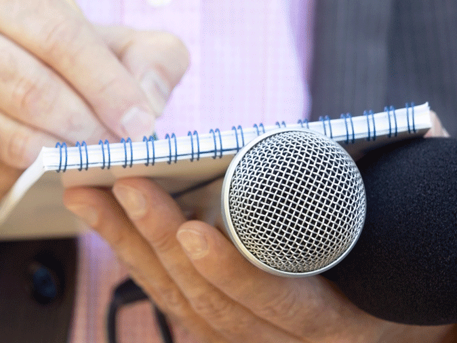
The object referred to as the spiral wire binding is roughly 133 millimetres long.
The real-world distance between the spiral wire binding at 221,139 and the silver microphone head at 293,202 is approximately 34 millimetres.
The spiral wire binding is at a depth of 312 millimetres.
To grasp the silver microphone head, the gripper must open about 51 millimetres.
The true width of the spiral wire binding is 10 millimetres.
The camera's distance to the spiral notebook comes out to 318 millimetres.
